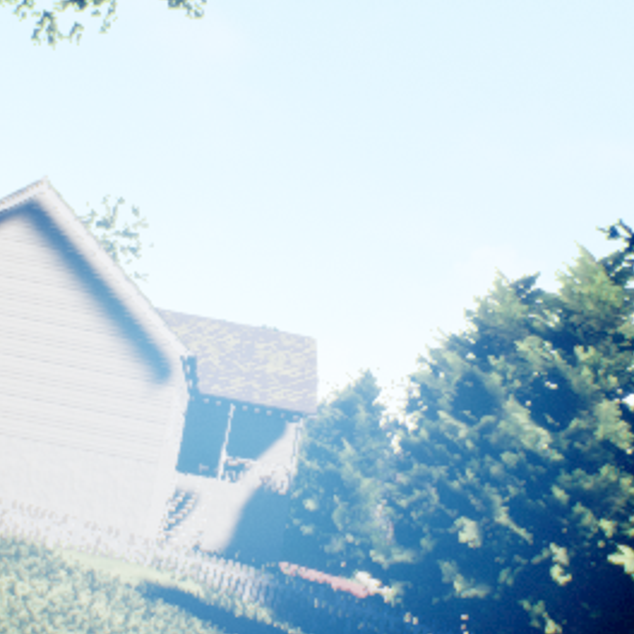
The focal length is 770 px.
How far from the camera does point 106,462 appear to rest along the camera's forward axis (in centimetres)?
2186

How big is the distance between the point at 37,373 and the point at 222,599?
864cm

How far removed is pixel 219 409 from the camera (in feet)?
115

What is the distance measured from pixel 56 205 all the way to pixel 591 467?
643 inches

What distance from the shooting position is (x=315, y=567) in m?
45.7

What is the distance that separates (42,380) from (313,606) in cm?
1008

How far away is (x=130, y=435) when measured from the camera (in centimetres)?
2213

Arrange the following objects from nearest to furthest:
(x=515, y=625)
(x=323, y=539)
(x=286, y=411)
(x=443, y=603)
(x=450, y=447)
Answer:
1. (x=515, y=625)
2. (x=443, y=603)
3. (x=450, y=447)
4. (x=286, y=411)
5. (x=323, y=539)

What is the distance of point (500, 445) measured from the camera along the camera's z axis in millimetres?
22187

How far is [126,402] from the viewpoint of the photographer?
22.3 metres

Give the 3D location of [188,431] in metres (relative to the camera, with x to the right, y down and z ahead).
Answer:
(-6.01, 5.25, 34.62)

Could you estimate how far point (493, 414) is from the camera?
23386 mm

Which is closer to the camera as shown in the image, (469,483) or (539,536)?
(539,536)

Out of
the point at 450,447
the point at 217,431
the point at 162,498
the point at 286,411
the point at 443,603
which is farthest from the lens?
the point at 217,431

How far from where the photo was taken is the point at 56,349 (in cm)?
2236

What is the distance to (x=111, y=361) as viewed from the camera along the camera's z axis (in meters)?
22.5

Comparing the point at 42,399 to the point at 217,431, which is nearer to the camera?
the point at 42,399

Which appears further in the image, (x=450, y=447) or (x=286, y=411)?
(x=286, y=411)

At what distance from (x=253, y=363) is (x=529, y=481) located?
64.9 ft

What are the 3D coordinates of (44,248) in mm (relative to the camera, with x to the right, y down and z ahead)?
(-8465, -2087, 22961)

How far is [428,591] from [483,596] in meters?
4.90

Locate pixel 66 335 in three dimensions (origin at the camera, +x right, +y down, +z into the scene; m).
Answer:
(-7.64, 0.56, 22.49)

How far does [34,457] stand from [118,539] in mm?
4091
